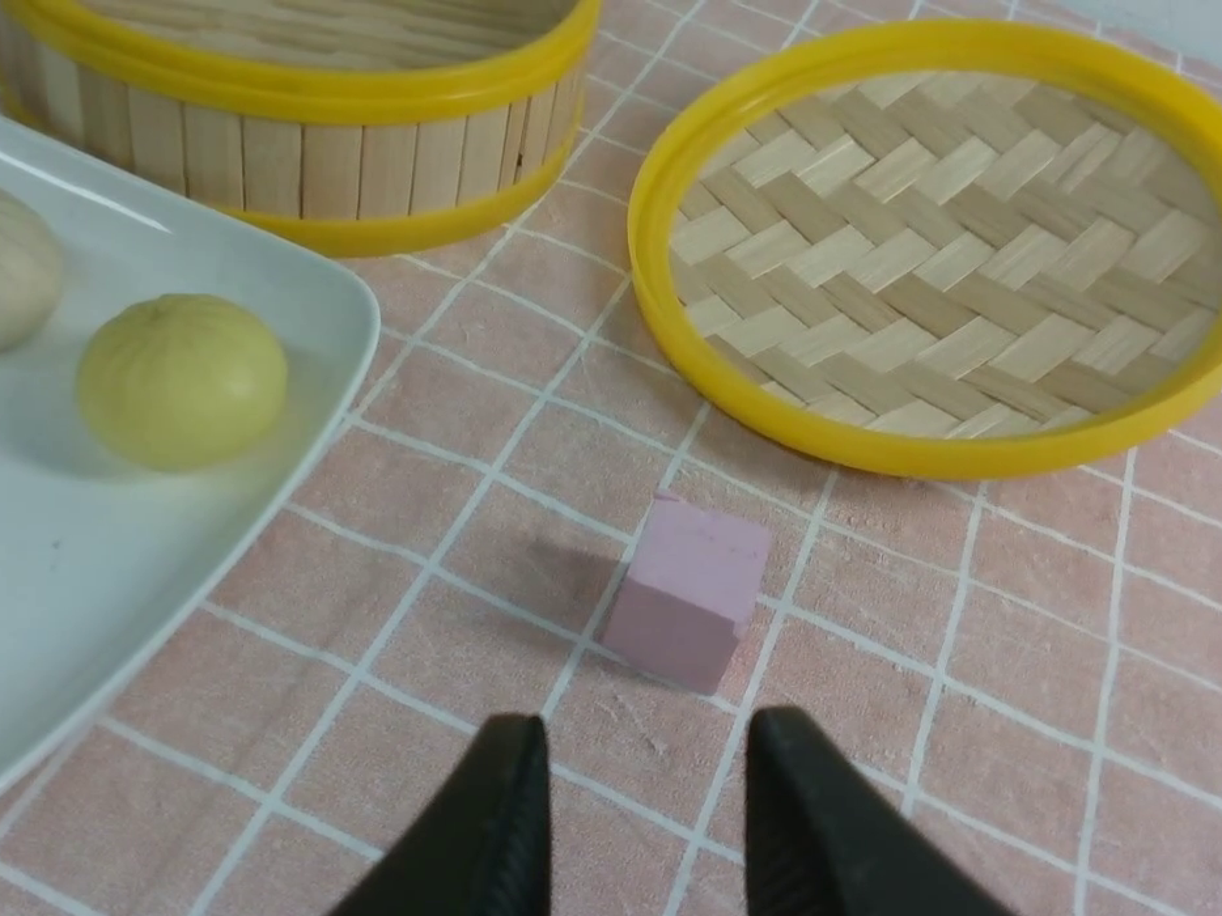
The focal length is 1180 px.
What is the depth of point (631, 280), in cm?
43.7
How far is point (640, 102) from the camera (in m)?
0.524
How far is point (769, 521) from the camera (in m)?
0.373
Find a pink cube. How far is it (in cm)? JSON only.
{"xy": [684, 603], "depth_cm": 30.5}
